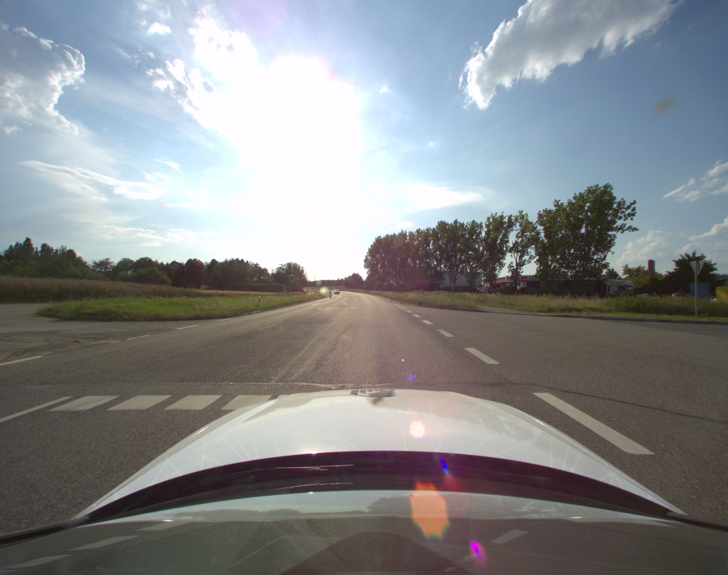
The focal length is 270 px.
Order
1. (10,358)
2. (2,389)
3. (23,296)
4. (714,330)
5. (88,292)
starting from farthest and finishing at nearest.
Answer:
(88,292) → (23,296) → (714,330) → (10,358) → (2,389)

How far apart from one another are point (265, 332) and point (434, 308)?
13.7 m

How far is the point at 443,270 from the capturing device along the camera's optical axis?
77894 millimetres

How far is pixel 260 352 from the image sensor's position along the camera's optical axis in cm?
681

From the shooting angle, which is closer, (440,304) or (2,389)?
(2,389)

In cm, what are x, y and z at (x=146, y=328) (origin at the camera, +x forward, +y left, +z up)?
(1138, 929, -177)

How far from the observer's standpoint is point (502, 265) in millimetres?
58616

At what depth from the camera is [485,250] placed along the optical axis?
67.8 m

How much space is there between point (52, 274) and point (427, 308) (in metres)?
82.5

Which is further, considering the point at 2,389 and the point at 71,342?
the point at 71,342

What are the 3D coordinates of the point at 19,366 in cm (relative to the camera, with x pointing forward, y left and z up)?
(577, 742, -169)

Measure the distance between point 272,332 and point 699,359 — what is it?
11.5m

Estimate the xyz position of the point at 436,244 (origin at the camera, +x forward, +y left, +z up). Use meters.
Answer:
(68.12, -16.94, 10.14)

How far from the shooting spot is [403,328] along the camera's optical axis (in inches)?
418

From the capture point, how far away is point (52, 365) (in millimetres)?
5862

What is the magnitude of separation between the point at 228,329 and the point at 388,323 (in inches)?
265

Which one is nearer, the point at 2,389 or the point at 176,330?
the point at 2,389

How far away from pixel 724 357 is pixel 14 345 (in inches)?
711

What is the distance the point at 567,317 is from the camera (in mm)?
14362

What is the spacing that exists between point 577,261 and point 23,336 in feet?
189

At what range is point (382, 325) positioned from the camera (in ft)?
37.6

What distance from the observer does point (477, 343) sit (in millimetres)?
7472

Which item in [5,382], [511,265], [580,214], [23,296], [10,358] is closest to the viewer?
[5,382]
